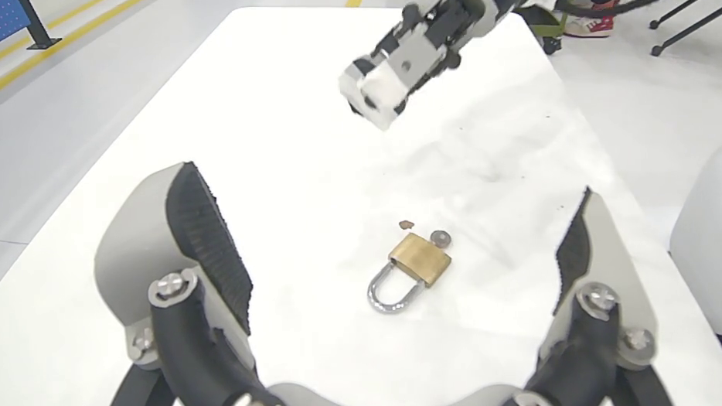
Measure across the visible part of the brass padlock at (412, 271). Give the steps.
Real span ≈ 4.2 cm
Opposite edges: (391, 252), (428, 287)
Span in pixels = √((428 − 391)² + (287 − 252)²) = 51 px
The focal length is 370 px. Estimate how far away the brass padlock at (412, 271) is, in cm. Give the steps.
Depth = focal length × real span ÷ span in pixels = 370 × 4.2 ÷ 51 = 30.5 cm
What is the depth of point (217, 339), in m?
0.077
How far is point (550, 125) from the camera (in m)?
0.478
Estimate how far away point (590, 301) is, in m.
0.083
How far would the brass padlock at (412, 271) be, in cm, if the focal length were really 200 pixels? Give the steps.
Depth = focal length × real span ÷ span in pixels = 200 × 4.2 ÷ 51 = 16.5 cm
